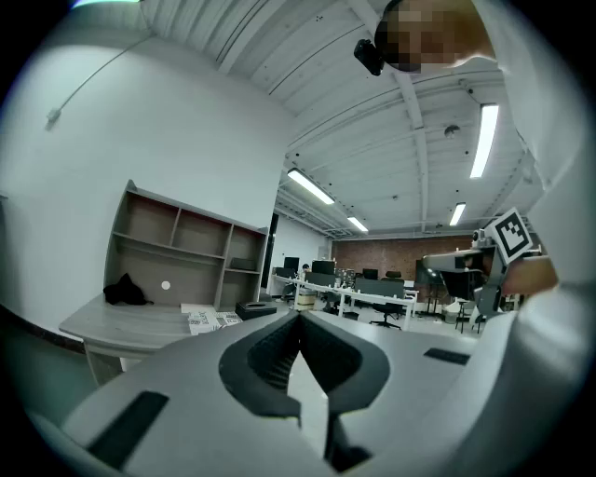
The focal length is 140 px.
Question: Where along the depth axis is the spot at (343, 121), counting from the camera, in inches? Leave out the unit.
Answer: 59.9

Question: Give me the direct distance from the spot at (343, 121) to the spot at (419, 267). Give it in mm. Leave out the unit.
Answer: 4680

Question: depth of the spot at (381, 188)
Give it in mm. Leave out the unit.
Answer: 2772

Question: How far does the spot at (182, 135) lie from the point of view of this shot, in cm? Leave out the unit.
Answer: 64.6

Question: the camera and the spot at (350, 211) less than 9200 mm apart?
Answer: Yes.

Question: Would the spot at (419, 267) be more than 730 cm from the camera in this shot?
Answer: No.

